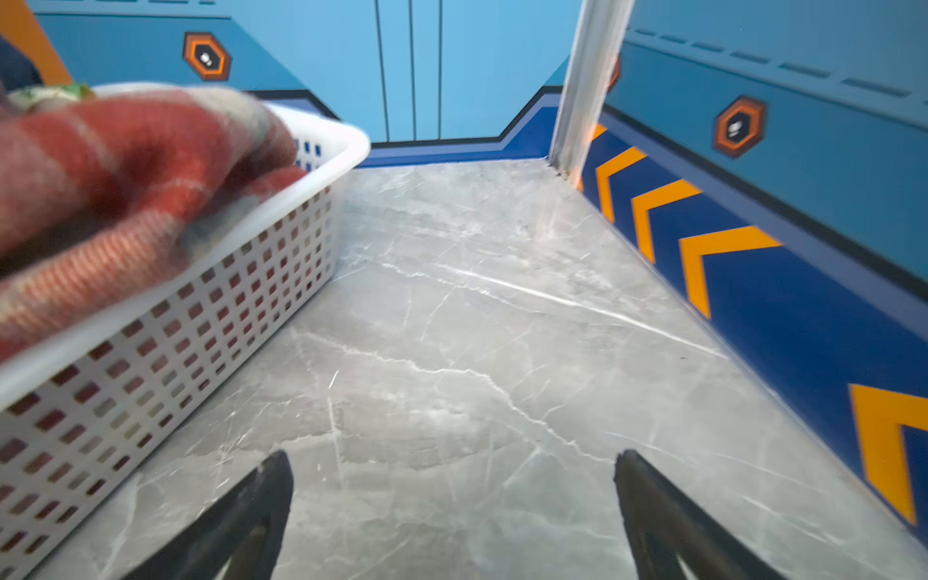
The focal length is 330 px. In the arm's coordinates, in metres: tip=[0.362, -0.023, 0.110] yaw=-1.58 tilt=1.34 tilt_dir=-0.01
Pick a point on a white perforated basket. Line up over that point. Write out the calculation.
White perforated basket: pixel (101, 389)
Where the gripper would land: (446, 552)
Gap right in the picture ≈ -0.138 m
Gap up in the picture ≈ 0.034 m
Picture right, in the arm's axes = (cos(yaw), sin(yaw)) = (cos(-1.58), sin(-1.58)) = (-0.009, -1.000)
Picture up, in the arm's axes = (-sin(yaw), cos(yaw)) = (1.000, -0.009)
Move = gap right * picture right + gap up * picture up = -0.138 * (-0.009, -1.000) + 0.034 * (1.000, -0.009) = (0.035, 0.138) m
Target = tip + move = (0.362, -0.023) + (0.035, 0.138) = (0.397, 0.115) m
Length of the move = sqrt(0.035^2 + 0.138^2) = 0.142 m
Lined up before moving (within 0.02 m)? 0.142 >= 0.02, so no
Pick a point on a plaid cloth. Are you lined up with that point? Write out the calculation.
Plaid cloth: pixel (133, 176)
Where the gripper would land: (446, 552)
Gap right in the picture ≈ -0.107 m
Gap up in the picture ≈ 0.065 m
Picture right, in the arm's axes = (cos(yaw), sin(yaw)) = (cos(-1.58), sin(-1.58)) = (-0.009, -1.000)
Picture up, in the arm's axes = (-sin(yaw), cos(yaw)) = (1.000, -0.009)
Move = gap right * picture right + gap up * picture up = -0.107 * (-0.009, -1.000) + 0.065 * (1.000, -0.009) = (0.066, 0.106) m
Target = tip + move = (0.362, -0.023) + (0.066, 0.106) = (0.428, 0.083) m
Length of the move = sqrt(0.066^2 + 0.106^2) = 0.125 m
Lined up (within 0.02 m)? 0.125 >= 0.02, so no
